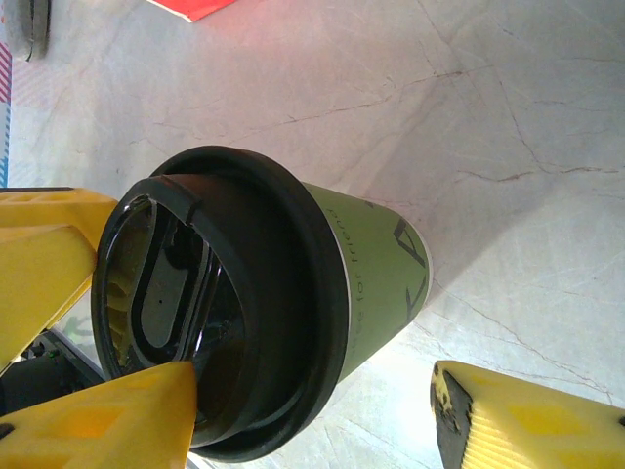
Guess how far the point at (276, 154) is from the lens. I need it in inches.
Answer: 9.5 in
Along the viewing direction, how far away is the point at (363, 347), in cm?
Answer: 10.7 cm
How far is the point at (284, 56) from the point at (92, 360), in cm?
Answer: 37.0 cm
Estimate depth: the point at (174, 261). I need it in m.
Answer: 0.102 m
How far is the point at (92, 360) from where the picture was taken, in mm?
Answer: 409 mm
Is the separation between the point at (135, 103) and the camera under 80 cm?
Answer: yep
